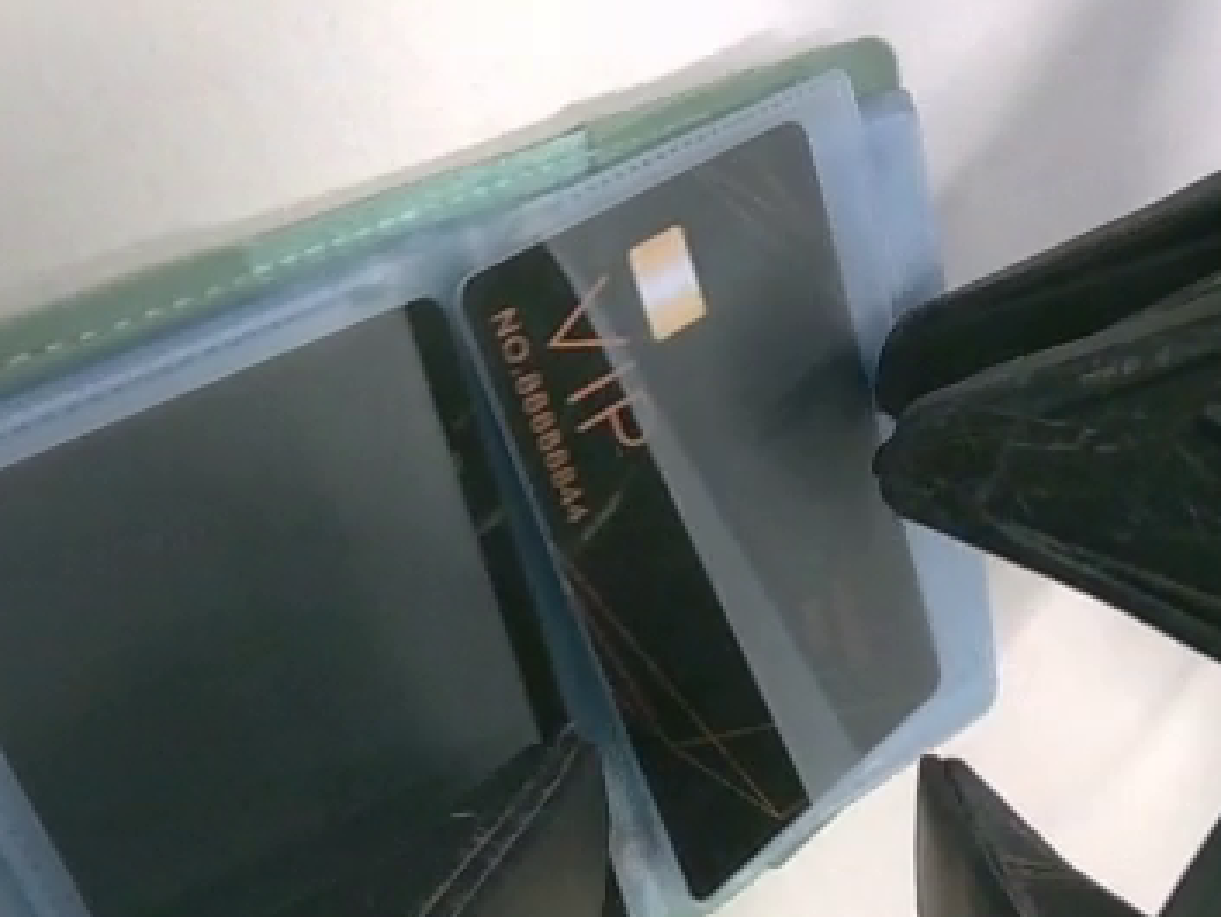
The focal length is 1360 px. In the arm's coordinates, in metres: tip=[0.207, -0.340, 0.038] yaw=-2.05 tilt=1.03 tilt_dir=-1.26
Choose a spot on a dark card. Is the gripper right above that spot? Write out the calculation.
Dark card: pixel (693, 313)
Spot straight below the gripper: (624, 729)
Gap right in the picture ≈ 0.012 m
Gap up in the picture ≈ 0.048 m
Picture right, in the arm's axes = (cos(yaw), sin(yaw)) = (cos(-2.05), sin(-2.05)) = (-0.461, -0.887)
Picture up, in the arm's axes = (-sin(yaw), cos(yaw)) = (0.887, -0.461)
Move = gap right × picture right + gap up × picture up = 0.012 × (-0.461, -0.887) + 0.048 × (0.887, -0.461) = (0.037, -0.033) m
Goal = tip + move = (0.207, -0.340) + (0.037, -0.033) = (0.244, -0.373) m
Distance to move = √(0.037² + (-0.033)²) = 0.050 m
Lined up (within 0.02 m)? 0.050 ≥ 0.02, so no
